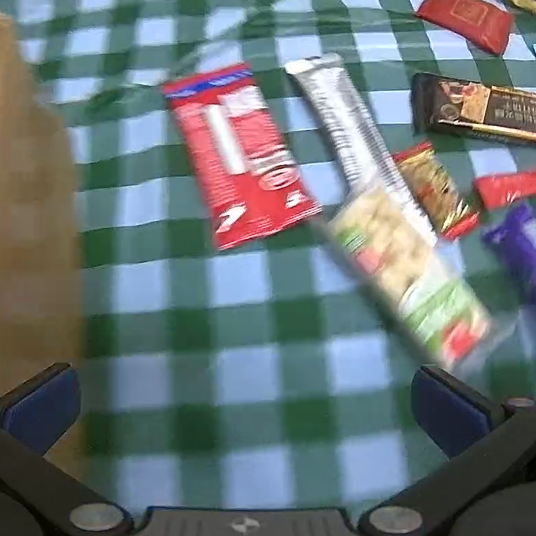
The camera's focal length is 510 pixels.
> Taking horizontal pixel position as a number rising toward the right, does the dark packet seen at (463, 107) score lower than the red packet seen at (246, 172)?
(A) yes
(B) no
B
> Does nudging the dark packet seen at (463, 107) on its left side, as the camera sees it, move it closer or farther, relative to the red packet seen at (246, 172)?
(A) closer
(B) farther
B
